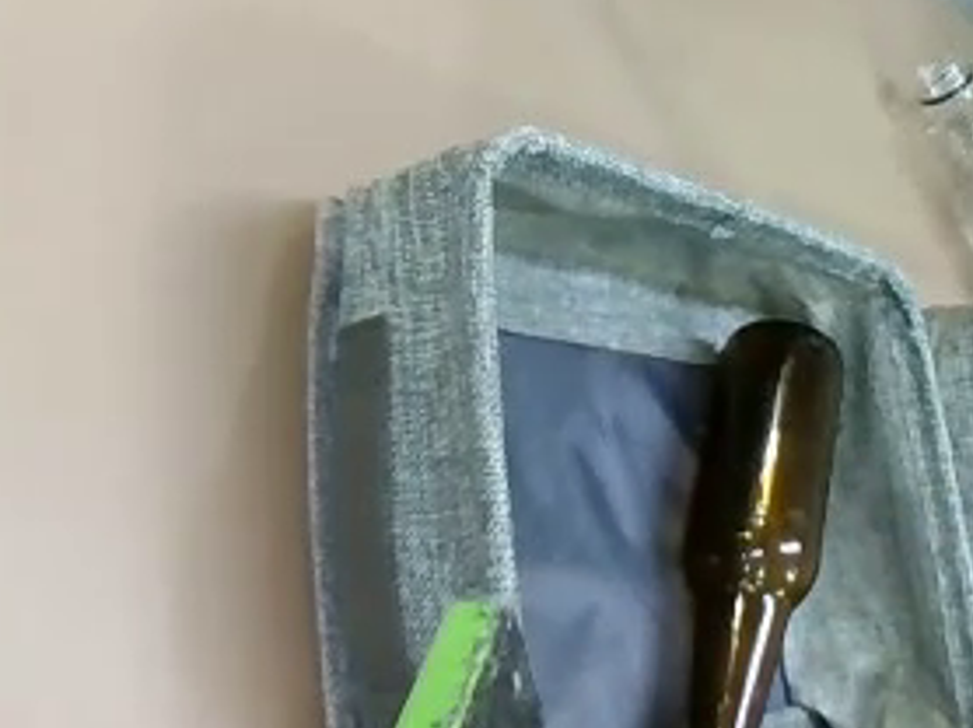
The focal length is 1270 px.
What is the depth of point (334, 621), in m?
0.357
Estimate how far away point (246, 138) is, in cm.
40.3
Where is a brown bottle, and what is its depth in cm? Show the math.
Position in the image: (761, 533)
Endpoints: (687, 544), (819, 563)
Span in the image = sqrt((819 - 687)^2 + (563 - 544)^2) = 133 px
Physical span: about 5.2 cm
Depth = focal length * physical span / span in the image = 1270 * 5.2 / 133 = 49.7 cm
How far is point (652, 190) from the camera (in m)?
0.424
